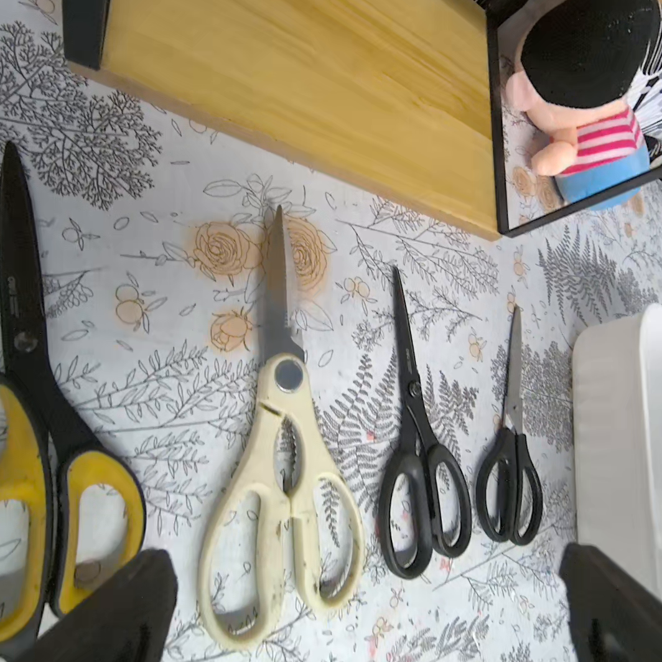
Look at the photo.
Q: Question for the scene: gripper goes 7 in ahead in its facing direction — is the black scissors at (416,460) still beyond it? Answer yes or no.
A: No
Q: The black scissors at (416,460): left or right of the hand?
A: right
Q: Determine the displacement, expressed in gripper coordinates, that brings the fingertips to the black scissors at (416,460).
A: Right: 1.4 in, then down: 3.6 in, then forward: 5.0 in
